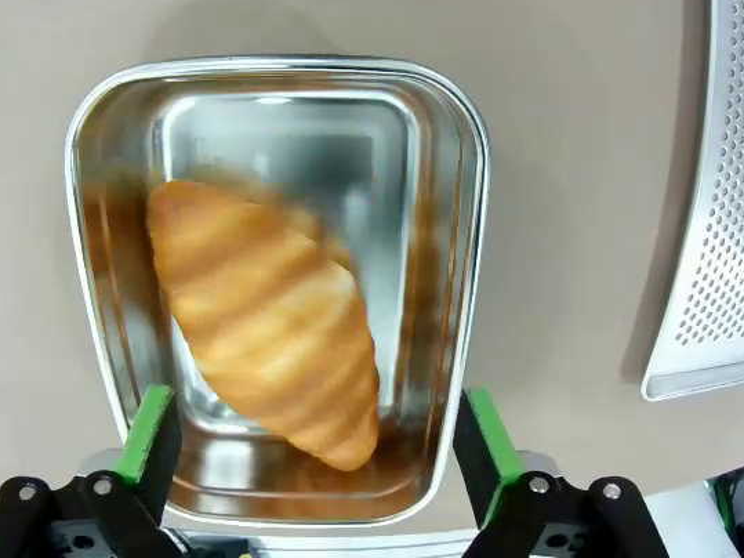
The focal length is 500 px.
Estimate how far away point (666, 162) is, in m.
0.19
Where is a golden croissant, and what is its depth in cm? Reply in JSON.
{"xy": [265, 316], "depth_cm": 17.6}
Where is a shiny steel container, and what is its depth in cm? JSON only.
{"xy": [458, 242], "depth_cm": 15.6}
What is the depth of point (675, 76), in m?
0.18
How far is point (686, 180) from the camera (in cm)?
19.6
